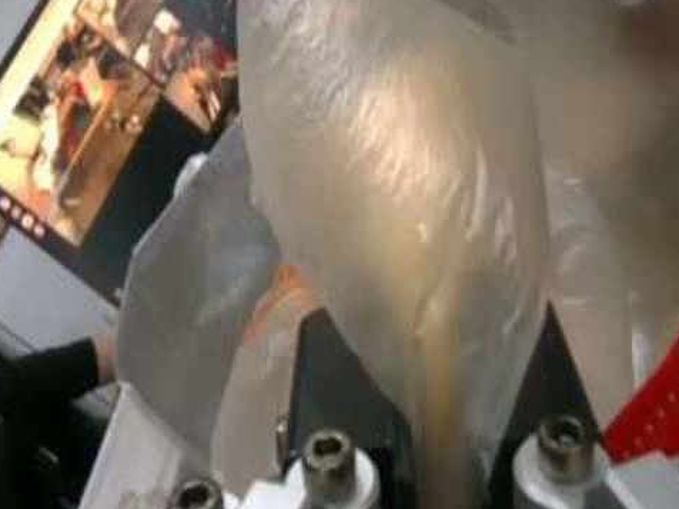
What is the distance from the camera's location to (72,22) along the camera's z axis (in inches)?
47.87

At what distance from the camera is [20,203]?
1.158 metres

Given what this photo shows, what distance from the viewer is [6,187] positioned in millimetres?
1153

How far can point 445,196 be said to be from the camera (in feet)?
0.352

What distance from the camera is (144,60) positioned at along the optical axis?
126.3 centimetres

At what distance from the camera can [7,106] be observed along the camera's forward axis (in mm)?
1162

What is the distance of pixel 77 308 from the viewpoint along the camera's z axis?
2.931 m

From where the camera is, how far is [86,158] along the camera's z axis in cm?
121.0
